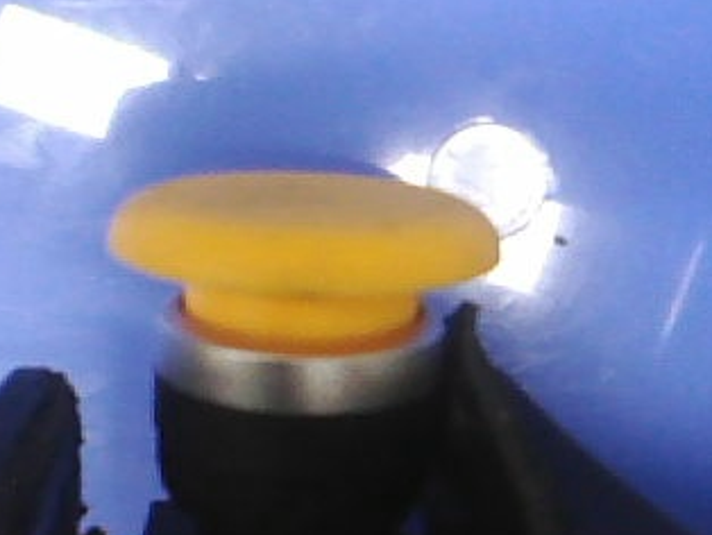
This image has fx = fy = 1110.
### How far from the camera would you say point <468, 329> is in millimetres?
approximately 128 mm

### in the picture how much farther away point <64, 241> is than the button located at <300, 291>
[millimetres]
approximately 37 mm

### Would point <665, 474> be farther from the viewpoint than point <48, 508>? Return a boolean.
true

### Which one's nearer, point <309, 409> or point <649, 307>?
point <309, 409>

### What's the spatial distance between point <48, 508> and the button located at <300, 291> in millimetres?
approximately 32 mm

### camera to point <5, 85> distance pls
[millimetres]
approximately 142 mm

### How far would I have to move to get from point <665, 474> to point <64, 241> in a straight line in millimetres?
approximately 85 mm

